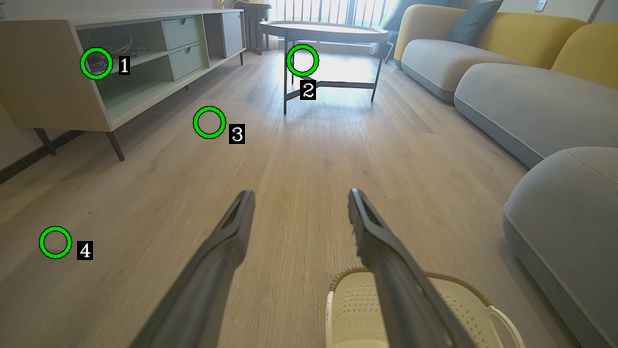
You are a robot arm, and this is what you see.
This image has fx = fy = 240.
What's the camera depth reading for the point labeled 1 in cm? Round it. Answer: 84
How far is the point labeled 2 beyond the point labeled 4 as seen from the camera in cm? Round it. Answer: 212
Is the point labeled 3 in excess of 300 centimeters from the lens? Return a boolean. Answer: False
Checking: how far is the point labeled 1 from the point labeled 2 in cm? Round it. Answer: 224
